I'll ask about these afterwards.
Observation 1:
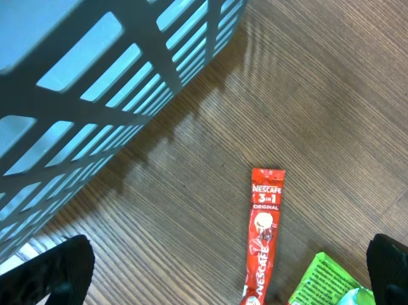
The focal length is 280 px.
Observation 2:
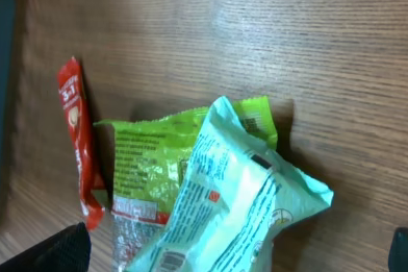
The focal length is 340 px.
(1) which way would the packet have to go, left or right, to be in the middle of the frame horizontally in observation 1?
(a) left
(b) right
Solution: a
